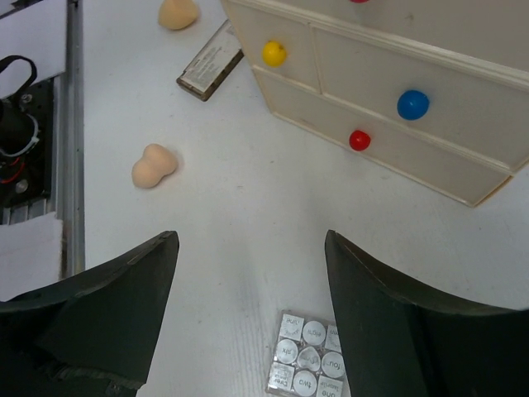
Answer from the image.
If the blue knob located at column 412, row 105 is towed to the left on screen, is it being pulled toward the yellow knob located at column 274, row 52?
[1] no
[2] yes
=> [2] yes
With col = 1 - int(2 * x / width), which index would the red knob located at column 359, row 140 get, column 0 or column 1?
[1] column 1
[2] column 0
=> [2] column 0
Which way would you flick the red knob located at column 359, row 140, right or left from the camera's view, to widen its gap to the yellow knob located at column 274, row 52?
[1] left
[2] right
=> [2] right
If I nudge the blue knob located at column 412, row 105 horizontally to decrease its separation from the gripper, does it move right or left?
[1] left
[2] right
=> [1] left
